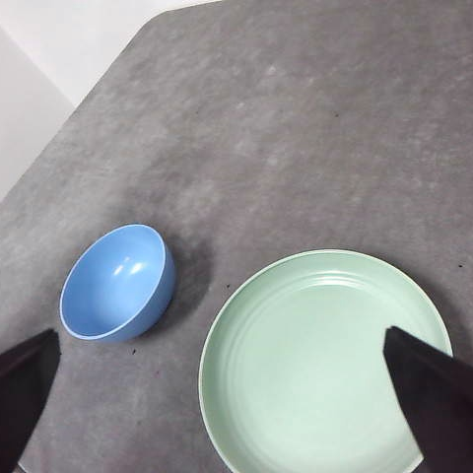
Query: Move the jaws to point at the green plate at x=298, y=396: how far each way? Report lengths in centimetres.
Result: 6.0 cm right, then 17.7 cm down
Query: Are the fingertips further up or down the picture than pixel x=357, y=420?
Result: Up
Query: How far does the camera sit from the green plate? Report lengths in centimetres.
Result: 35.6 cm
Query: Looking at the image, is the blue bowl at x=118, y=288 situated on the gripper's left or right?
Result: Left
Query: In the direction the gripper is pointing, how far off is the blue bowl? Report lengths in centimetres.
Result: 35.8 cm
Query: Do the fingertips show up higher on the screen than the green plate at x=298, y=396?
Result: Yes
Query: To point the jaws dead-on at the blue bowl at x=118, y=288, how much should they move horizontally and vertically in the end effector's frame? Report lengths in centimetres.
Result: 12.1 cm left, then 17.4 cm down
